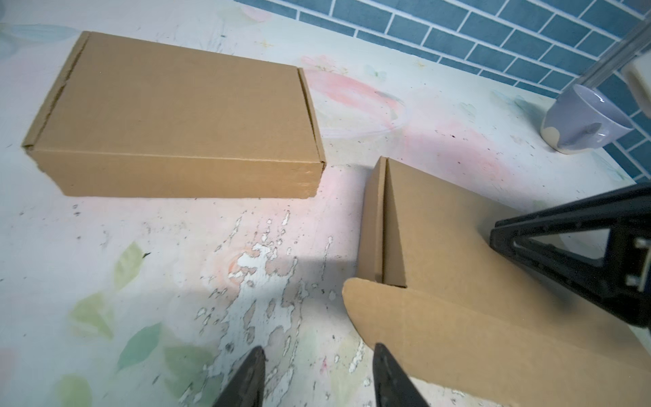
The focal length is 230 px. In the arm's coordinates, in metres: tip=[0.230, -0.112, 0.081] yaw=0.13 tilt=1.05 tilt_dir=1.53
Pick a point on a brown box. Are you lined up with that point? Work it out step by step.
Brown box: at (157, 119)
Spot straight below the gripper: (281, 363)
Gap right in the picture ≈ -0.117 m
Gap up in the picture ≈ 0.152 m
Picture right, in the arm's axes = (cos(yaw), sin(yaw)) = (cos(0.13), sin(0.13)) = (0.992, 0.130)
Picture up, in the arm's axes = (-sin(yaw), cos(yaw)) = (-0.130, 0.992)
Move = gap right × picture right + gap up × picture up = -0.117 × (0.992, 0.130) + 0.152 × (-0.130, 0.992) = (-0.136, 0.136) m
Goal = tip + move = (0.230, -0.112) + (-0.136, 0.136) = (0.094, 0.024) m
Length of the move = √((-0.136)² + 0.136²) = 0.192 m
Lined up (within 0.02 m)? 0.192 ≥ 0.02, so no
